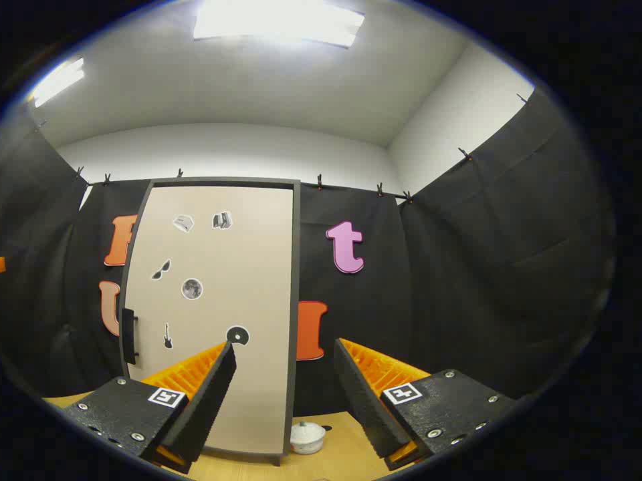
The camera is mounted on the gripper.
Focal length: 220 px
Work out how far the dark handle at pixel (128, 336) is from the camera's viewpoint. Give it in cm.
26.6
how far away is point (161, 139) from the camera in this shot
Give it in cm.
146.8
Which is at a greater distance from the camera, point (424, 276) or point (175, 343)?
point (424, 276)
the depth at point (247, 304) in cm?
37.9
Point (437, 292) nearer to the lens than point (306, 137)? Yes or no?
Yes.
